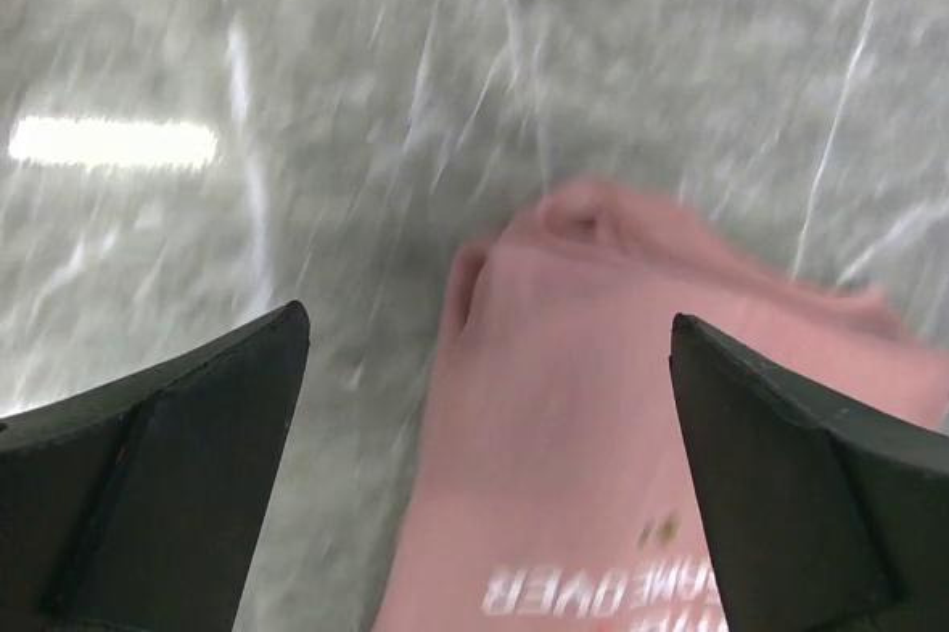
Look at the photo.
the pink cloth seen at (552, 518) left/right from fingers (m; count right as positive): +0.02
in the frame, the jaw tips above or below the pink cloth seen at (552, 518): above
